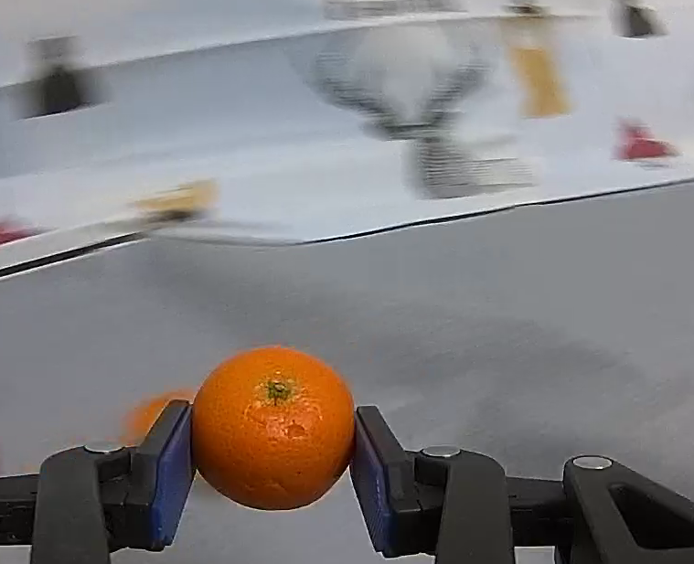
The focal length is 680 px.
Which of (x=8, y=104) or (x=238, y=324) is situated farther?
(x=8, y=104)

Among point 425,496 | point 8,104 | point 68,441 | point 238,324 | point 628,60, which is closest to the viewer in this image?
point 425,496

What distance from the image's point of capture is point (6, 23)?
1.460ft

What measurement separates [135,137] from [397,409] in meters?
0.318

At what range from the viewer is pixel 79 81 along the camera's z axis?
48.1 centimetres

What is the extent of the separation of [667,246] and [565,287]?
0.125 m

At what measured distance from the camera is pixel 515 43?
0.615 meters

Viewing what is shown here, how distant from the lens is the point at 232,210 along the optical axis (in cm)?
46.4

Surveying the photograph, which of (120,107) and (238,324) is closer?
(238,324)

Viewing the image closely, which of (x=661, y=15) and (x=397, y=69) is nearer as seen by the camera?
(x=397, y=69)

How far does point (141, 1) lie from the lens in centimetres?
47.8

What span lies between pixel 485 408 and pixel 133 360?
18.3cm

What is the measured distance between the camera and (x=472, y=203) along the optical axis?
54.2cm

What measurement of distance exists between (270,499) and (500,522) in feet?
0.181

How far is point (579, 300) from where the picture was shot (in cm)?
41.9

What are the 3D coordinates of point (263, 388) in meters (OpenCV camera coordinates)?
(-0.015, 0.020, 0.127)

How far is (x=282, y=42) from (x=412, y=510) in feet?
1.617

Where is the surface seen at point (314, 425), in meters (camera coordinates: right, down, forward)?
(-0.006, 0.026, 0.123)

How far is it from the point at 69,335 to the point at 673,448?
1.042 feet

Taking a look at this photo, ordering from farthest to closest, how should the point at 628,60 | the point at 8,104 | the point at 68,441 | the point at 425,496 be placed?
the point at 628,60 > the point at 8,104 > the point at 68,441 > the point at 425,496

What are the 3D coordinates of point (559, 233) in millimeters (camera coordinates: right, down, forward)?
(162, -36, 503)

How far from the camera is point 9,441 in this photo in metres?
0.295

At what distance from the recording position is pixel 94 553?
0.068 meters
